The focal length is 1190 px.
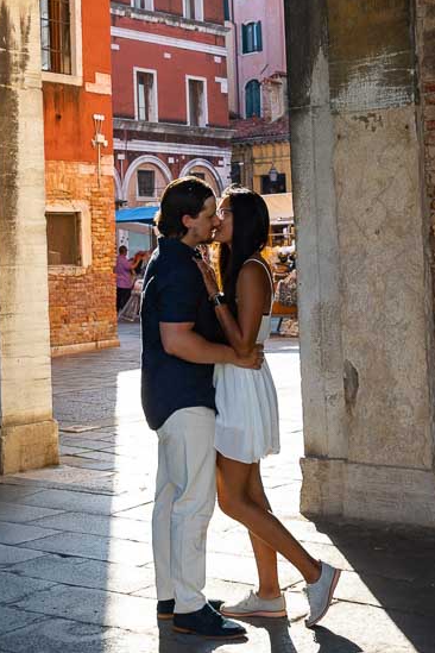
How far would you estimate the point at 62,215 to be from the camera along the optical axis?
17889 mm

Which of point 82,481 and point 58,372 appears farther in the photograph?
point 58,372

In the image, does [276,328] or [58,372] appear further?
[276,328]

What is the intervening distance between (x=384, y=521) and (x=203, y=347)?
2.15m

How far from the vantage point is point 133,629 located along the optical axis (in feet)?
15.9

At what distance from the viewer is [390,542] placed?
19.8 ft

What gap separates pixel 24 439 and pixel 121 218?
19.9 m

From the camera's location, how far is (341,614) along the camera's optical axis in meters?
4.98

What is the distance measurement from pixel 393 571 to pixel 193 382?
1.44m

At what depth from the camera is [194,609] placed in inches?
187

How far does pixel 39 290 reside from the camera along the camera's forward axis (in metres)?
8.62

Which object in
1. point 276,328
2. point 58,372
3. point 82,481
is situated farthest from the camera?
point 276,328

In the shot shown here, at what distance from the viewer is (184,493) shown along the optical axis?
4793 millimetres

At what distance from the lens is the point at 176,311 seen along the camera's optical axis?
4767 millimetres

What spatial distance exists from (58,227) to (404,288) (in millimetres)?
12077

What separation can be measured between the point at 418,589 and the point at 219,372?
1299 millimetres

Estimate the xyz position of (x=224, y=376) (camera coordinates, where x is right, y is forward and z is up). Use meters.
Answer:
(0.02, 4.86, -0.20)

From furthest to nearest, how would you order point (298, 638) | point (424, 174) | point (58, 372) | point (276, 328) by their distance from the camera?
point (276, 328), point (58, 372), point (424, 174), point (298, 638)

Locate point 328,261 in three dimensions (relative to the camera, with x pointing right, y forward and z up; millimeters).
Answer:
(614, 6635, 366)

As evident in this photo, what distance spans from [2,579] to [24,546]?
0.64 meters

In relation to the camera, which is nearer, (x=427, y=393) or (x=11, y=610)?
(x=11, y=610)

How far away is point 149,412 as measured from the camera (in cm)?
485

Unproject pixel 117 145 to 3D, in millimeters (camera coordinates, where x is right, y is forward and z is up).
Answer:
(-3089, 36194, 5560)
